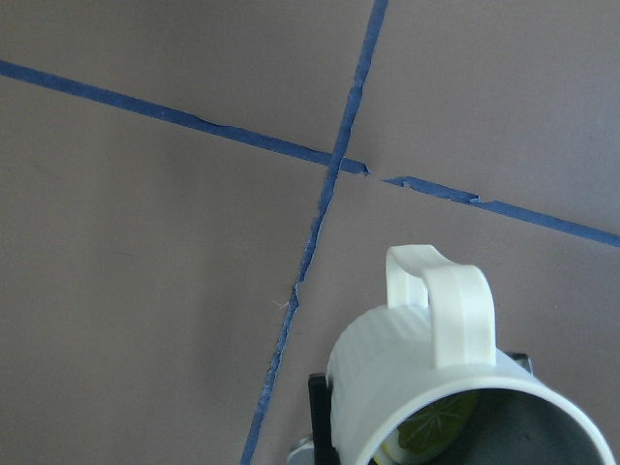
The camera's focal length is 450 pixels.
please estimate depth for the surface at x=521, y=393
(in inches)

The distance from the camera to the surface at x=521, y=393 is 6.5 inches.

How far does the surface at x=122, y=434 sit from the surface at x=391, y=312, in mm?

Going straight from the surface at x=391, y=312 to the surface at x=122, y=434 covers 321 millimeters.

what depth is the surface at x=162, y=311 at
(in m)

The z-distance from the camera to the surface at x=162, y=311 is 0.370 meters.

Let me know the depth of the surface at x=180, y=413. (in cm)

From where the picture was taken, the surface at x=180, y=413 is about 39.7 centimeters away.

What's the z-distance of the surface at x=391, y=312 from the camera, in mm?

The surface at x=391, y=312 lies at roughly 190 millimeters from the camera.

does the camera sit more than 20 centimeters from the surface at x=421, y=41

yes

